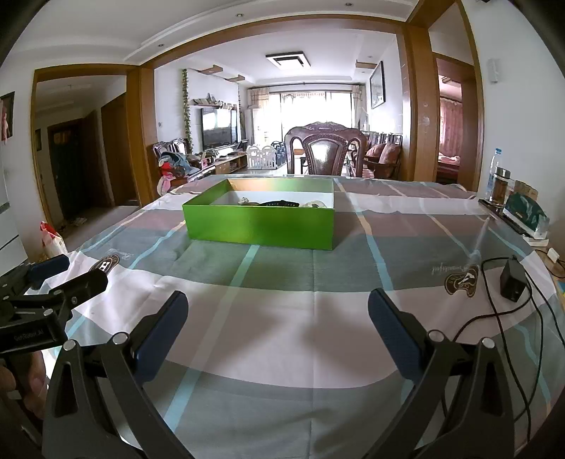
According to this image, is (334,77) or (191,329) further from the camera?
(334,77)

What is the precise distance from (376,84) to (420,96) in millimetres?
2350

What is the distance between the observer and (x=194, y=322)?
0.22 metres

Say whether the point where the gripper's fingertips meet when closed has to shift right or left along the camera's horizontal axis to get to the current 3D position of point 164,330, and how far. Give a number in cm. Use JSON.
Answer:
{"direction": "left", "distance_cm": 5.2}

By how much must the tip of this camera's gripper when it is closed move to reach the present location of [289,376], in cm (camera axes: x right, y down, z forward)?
(0.8, 9.7, 3.5)

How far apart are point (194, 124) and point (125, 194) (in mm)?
1920

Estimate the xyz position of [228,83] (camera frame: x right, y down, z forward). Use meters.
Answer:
(-1.314, -3.741, 4.565)

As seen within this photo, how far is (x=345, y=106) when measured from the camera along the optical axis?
5.04 metres

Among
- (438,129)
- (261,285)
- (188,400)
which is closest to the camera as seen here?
(188,400)

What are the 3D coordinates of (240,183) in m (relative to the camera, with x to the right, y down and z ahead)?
(-0.101, -0.120, 0.549)

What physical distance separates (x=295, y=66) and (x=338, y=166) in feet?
14.00

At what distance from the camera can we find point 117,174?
3102 mm

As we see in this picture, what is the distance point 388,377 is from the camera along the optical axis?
148mm

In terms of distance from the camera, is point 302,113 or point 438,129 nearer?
point 438,129

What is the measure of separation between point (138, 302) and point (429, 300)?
396 millimetres

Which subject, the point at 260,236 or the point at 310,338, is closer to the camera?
the point at 310,338

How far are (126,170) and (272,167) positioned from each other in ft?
10.61

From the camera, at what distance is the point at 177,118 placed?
10.837 ft

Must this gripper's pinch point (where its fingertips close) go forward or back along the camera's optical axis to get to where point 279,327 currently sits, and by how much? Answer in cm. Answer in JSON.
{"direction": "forward", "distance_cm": 9.0}

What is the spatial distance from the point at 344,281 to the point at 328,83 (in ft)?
20.53

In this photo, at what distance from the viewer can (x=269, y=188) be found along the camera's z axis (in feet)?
1.76

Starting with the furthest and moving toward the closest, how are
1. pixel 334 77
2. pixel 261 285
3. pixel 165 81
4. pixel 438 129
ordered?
pixel 334 77 > pixel 165 81 > pixel 438 129 > pixel 261 285

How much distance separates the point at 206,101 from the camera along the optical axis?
3.86 metres

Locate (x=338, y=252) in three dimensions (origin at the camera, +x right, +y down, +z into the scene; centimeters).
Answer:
(9.7, 3.8, 34.7)

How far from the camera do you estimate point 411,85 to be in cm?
155.9

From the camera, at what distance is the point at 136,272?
1.004ft

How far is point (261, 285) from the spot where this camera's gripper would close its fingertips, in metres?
0.16
